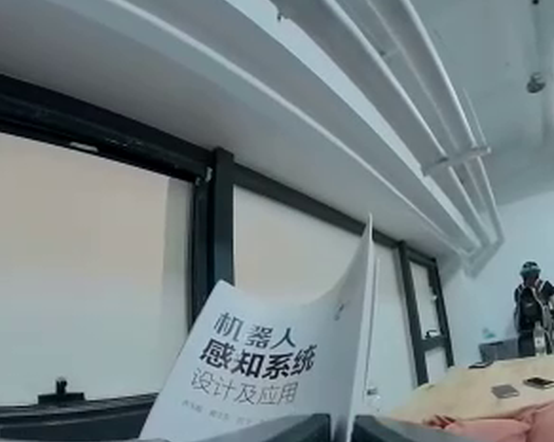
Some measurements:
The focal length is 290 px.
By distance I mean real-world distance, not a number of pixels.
From point (x=488, y=164) to point (x=198, y=380) it is 127 inches.
The distance between the camera and point (x=473, y=82) comes out to 64 inches.
Seen from the camera, the book at (x=260, y=361) lies at a depth of 6 inches.
Looking at point (x=131, y=249) and point (x=553, y=190), the one further back is point (x=553, y=190).
Measured from the camera, the closer of point (x=488, y=164) and point (x=198, y=380) is point (x=198, y=380).
distance from point (x=553, y=190) to the book at (x=260, y=361) is roughly 147 inches
From the lens, point (x=507, y=169) is about 99 inches away.
